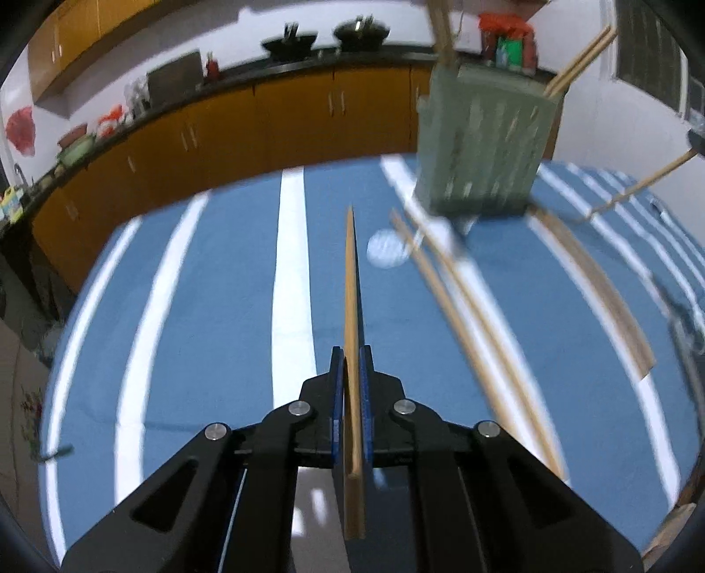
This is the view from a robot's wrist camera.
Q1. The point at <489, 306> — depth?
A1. 0.18m

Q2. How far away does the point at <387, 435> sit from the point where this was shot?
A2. 0.07m

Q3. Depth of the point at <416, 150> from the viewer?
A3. 1.35m

